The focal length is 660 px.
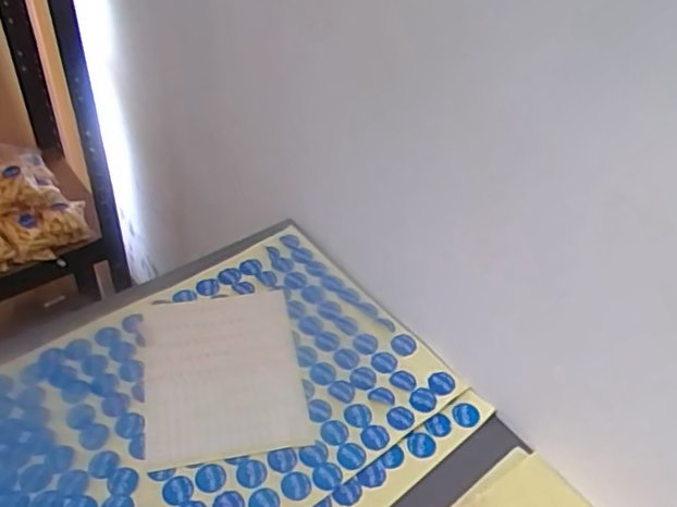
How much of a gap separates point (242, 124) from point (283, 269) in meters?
0.540

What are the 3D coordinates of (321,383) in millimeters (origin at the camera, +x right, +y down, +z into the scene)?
(-18, 139, 701)

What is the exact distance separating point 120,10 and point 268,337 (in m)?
0.655

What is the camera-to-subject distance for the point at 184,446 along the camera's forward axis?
633mm

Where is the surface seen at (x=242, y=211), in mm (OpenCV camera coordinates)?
(-207, -90, 1414)

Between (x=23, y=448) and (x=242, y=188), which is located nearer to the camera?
(x=23, y=448)

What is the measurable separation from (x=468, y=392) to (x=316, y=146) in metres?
0.737

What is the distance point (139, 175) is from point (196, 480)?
902mm

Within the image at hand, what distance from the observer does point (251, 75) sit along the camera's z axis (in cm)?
116.7

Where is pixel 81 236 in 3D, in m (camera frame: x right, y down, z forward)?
(-0.406, -0.027, 1.037)

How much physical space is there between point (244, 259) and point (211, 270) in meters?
0.043

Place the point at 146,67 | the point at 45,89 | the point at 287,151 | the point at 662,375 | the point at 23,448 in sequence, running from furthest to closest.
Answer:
the point at 287,151 > the point at 146,67 > the point at 45,89 > the point at 23,448 > the point at 662,375

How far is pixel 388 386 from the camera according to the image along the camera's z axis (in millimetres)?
704

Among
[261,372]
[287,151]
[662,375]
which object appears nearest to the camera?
[662,375]

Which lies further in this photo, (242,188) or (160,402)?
(242,188)

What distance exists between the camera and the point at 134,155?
53.10 inches

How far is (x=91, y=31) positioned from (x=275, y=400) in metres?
0.799

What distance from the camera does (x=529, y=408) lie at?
671mm

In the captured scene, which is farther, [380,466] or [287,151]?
[287,151]

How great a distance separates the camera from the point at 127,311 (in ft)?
2.452

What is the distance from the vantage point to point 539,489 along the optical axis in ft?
2.084

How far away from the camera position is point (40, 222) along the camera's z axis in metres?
1.001

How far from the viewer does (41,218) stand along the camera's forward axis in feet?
3.294
